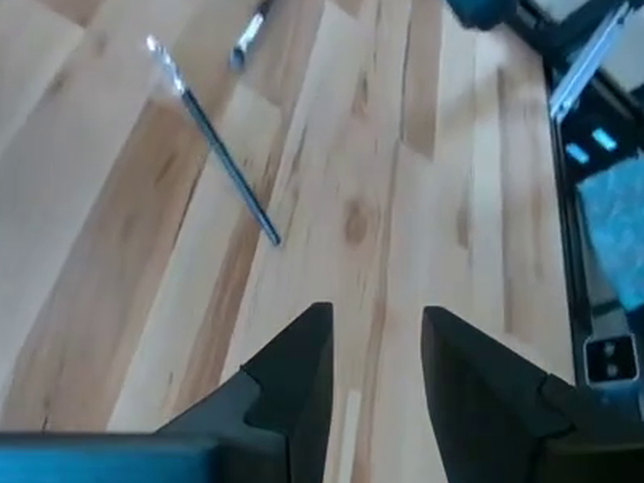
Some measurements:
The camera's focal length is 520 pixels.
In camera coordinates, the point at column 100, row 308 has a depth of 9.4 inches.
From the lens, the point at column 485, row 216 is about 17.8 inches away.
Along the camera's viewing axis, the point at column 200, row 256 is 11.0 inches out.
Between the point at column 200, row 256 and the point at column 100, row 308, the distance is 2.3 inches.
